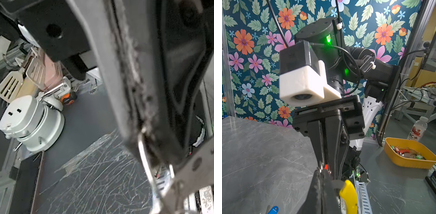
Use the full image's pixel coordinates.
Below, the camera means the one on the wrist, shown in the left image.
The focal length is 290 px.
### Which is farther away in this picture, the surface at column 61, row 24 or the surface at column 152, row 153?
The surface at column 61, row 24.

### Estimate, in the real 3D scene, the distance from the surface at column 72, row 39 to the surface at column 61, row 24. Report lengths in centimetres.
0.8 centimeters.

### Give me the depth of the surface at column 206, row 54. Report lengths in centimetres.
12.7 centimeters.

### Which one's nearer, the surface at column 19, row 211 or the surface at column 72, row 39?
The surface at column 72, row 39.

